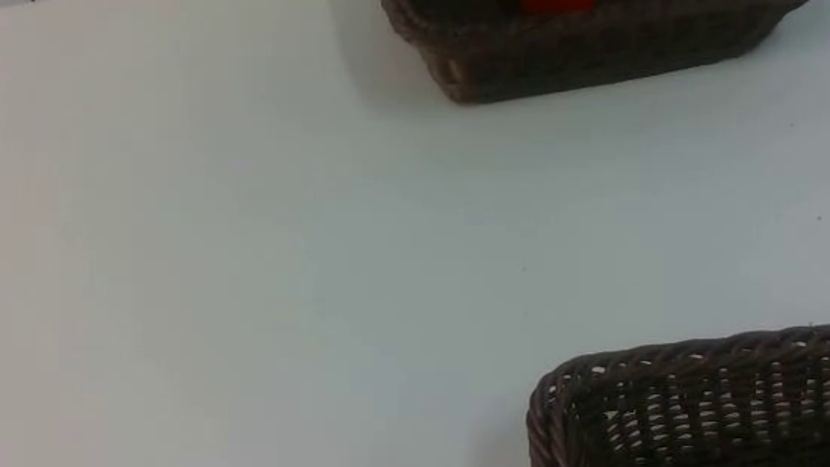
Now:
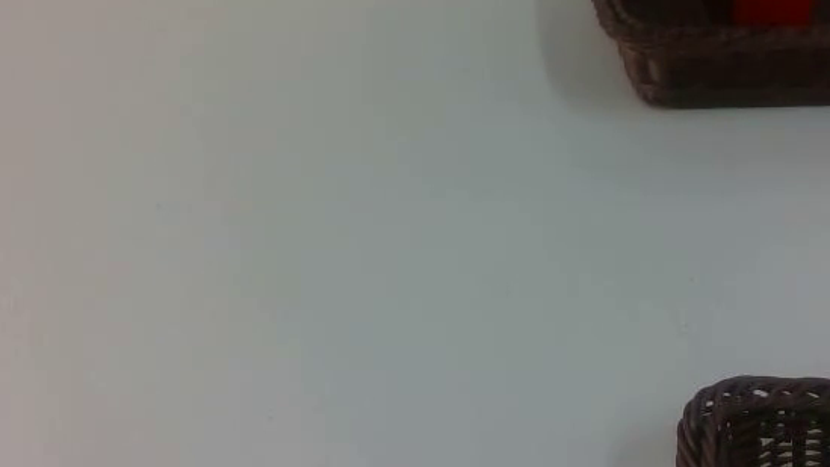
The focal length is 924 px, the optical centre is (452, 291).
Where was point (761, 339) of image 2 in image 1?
[596, 315]
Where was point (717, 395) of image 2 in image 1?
[558, 379]
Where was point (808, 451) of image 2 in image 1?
[651, 416]
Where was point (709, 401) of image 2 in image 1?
[552, 386]
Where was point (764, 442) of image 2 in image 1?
[609, 415]
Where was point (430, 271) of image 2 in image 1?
[263, 303]
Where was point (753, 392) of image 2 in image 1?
[592, 369]
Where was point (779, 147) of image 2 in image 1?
[585, 127]
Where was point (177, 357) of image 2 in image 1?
[2, 441]
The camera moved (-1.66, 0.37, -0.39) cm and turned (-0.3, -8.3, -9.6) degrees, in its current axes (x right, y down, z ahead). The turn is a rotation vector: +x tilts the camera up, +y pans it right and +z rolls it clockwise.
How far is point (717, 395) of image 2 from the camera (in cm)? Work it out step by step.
Match in image 1: (558, 379)
Lens distortion: small
Without the rotation = (558, 379) rotated by (0.3, 8.3, 9.6) degrees = (680, 405)
Disparity in x = 680 - 717 = -37 px
Pixels from centre = 680 - 452 = 228 px
Depth = (focal length · move right - pixels from centre · move ahead) / disparity = (924 · (-1.66) - 228 · (-0.39)) / (-37) = (-1533.84 - (-88.92)) / (-37) = -1444.92 / (-37) = 39.1 cm
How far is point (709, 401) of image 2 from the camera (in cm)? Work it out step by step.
Match in image 1: (552, 386)
Lens distortion: small
Without the rotation = (552, 386) rotated by (0.3, 8.3, 9.6) degrees = (672, 411)
Disparity in x = 672 - 709 = -37 px
Pixels from centre = 672 - 452 = 220 px
Depth = (focal length · move right - pixels from centre · move ahead) / disparity = (924 · (-1.66) - 220 · (-0.39)) / (-37) = (-1533.84 - (-85.8)) / (-37) = -1448.04 / (-37) = 39.1 cm
